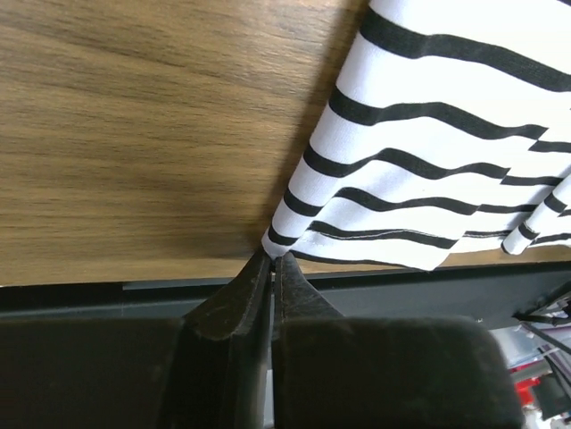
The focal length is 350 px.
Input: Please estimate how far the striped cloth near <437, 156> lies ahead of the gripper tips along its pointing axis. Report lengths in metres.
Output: 0.009 m.
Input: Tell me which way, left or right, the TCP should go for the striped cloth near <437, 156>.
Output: Right.
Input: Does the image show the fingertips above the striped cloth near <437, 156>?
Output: No.
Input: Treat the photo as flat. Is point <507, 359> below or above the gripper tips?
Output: Below.
